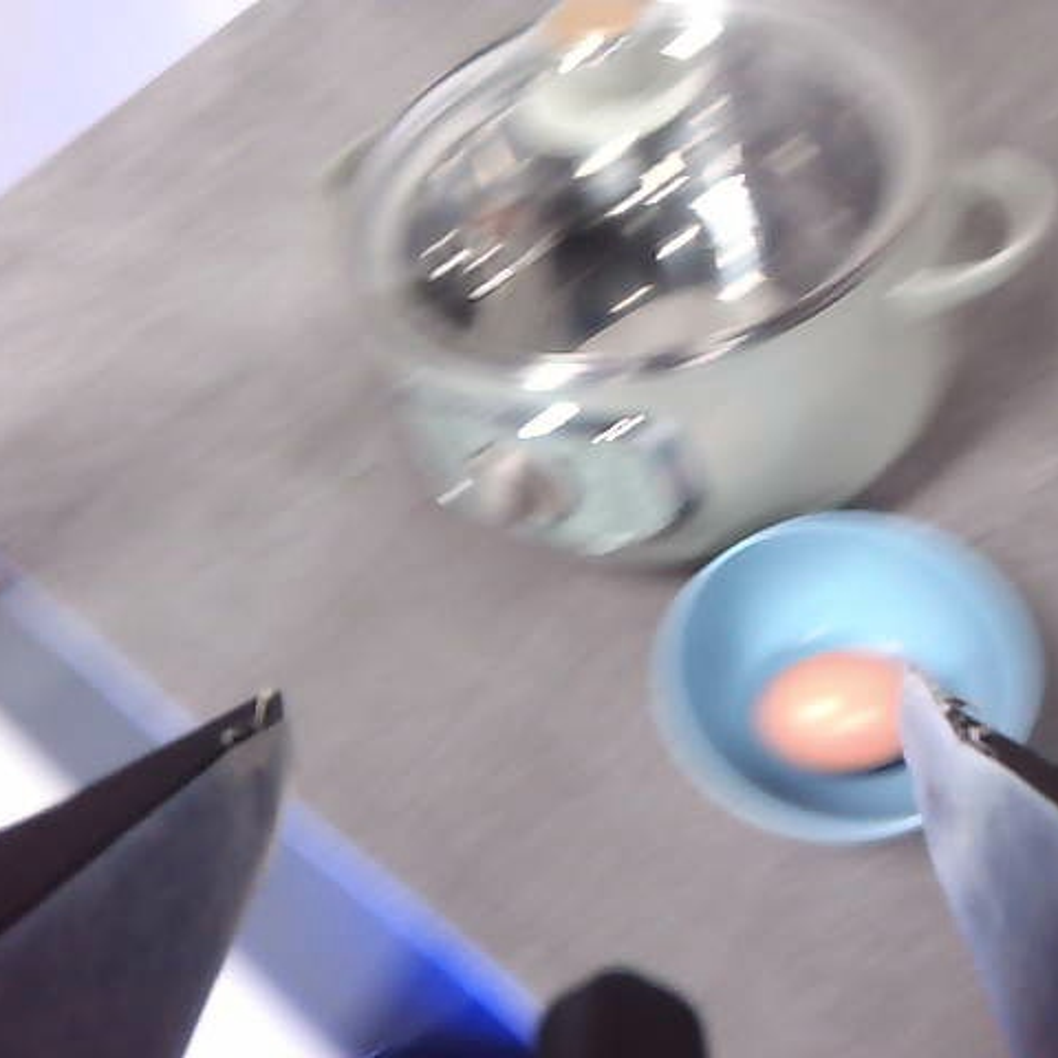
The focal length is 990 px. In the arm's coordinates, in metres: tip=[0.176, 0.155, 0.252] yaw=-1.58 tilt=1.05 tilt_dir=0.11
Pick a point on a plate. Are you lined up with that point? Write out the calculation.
Plate: at (851, 585)
Where the gripper would land, going straight down: below the picture
Error right in the picture ≈ 0.057 m
Error up in the picture ≈ 0.160 m
Picture right, in the arm's axes = (cos(yaw), sin(yaw)) = (cos(-1.58), sin(-1.58)) = (-0.009, -1.000)
Picture up, in the arm's axes = (-sin(yaw), cos(yaw)) = (1.000, -0.009)
Move = error right × picture right + error up × picture up = 0.057 × (-0.009, -1.000) + 0.160 × (1.000, -0.009) = (0.159, -0.058) m
Target = tip + move = (0.176, 0.155) + (0.159, -0.058) = (0.335, 0.097) m
Distance to move = √(0.159² + (-0.058)²) = 0.169 m
Lined up (within 0.02 m)? 0.169 ≥ 0.02, so no
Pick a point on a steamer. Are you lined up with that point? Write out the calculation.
Steamer: at (653, 289)
Where the gripper would land, going straight down: below the picture
Error right in the picture ≈ -0.016 m
Error up in the picture ≈ 0.354 m
Picture right, in the arm's axes = (cos(yaw), sin(yaw)) = (cos(-1.58), sin(-1.58)) = (-0.009, -1.000)
Picture up, in the arm's axes = (-sin(yaw), cos(yaw)) = (1.000, -0.009)
Move = error right × picture right + error up × picture up = -0.016 × (-0.009, -1.000) + 0.354 × (1.000, -0.009) = (0.354, 0.013) m
Target = tip + move = (0.176, 0.155) + (0.354, 0.013) = (0.530, 0.168) m
Distance to move = √(0.354² + 0.013²) = 0.354 m
Lined up (within 0.02 m)? 0.354 ≥ 0.02, so no
